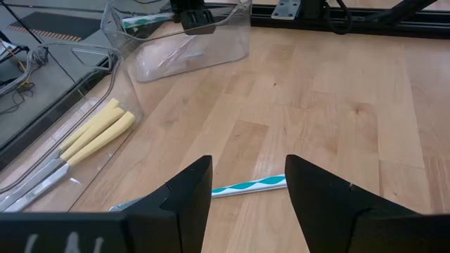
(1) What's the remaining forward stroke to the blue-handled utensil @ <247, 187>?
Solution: ~12.5 centimetres.
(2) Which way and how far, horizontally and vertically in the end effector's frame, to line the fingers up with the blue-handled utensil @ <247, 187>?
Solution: Right: 1.3 centimetres / down: 9.6 centimetres.
